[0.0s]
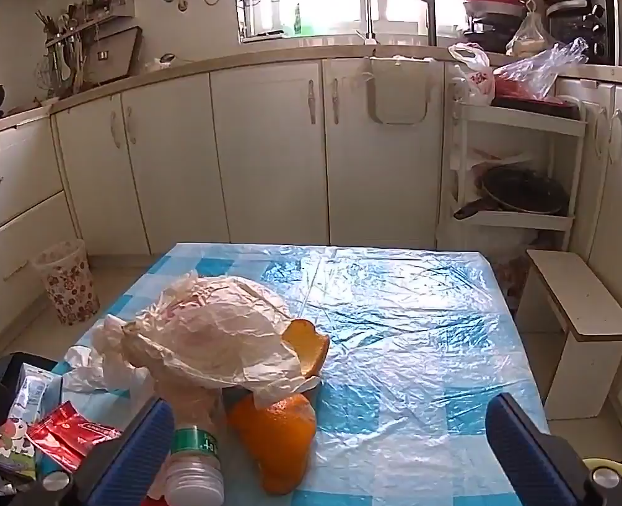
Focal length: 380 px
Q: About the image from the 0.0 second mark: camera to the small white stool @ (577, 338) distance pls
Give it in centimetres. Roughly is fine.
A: around 59 cm
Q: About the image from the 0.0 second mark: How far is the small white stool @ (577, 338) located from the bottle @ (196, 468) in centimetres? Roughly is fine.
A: around 71 cm
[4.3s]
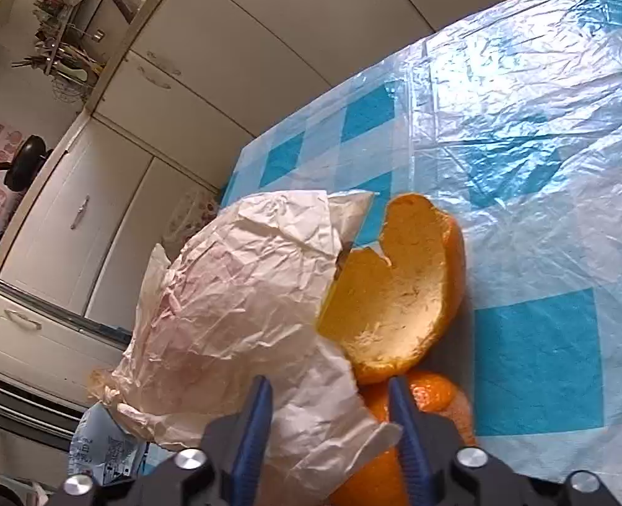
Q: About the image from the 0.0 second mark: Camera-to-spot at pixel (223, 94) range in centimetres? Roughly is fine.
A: around 117 cm
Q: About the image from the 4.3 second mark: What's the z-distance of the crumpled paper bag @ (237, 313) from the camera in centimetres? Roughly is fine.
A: around 13 cm
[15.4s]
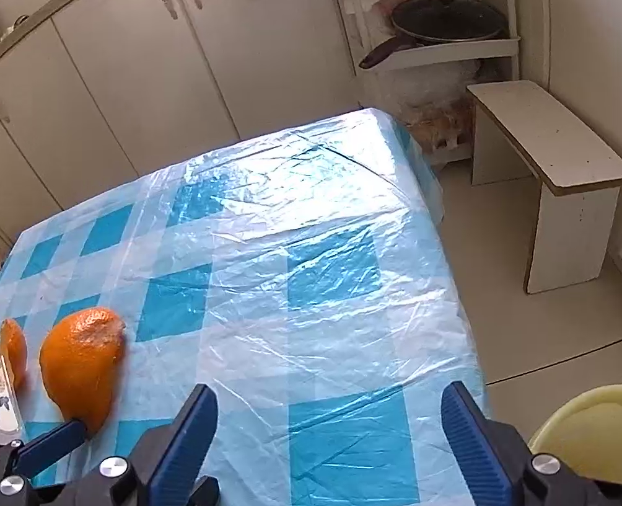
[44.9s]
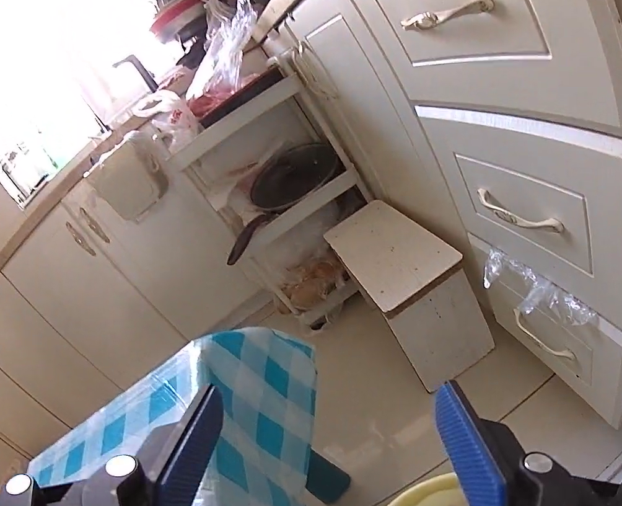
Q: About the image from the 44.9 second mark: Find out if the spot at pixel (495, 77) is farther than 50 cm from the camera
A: nope
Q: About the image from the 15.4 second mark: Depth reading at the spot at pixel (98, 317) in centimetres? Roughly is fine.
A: around 22 cm
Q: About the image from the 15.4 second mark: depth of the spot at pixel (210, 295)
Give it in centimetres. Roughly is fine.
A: around 24 cm
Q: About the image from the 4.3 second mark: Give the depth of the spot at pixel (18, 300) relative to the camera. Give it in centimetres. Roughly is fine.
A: around 82 cm
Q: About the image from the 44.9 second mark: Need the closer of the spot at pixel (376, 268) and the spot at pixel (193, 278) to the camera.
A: the spot at pixel (376, 268)
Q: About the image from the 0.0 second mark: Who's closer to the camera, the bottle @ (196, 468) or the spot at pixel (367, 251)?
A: the bottle @ (196, 468)
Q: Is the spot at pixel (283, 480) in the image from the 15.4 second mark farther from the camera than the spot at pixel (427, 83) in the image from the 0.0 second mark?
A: nope
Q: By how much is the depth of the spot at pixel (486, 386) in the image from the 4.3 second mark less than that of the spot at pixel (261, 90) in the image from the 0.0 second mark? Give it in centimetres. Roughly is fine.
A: 101 cm
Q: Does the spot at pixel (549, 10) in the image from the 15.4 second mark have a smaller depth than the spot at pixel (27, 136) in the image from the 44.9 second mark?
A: yep
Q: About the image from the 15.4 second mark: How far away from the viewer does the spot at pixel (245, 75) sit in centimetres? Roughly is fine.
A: around 96 cm
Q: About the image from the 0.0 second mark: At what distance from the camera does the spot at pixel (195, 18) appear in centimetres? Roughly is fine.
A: around 152 cm
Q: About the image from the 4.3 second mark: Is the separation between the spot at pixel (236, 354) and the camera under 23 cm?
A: yep
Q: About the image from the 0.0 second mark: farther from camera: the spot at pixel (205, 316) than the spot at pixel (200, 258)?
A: nope
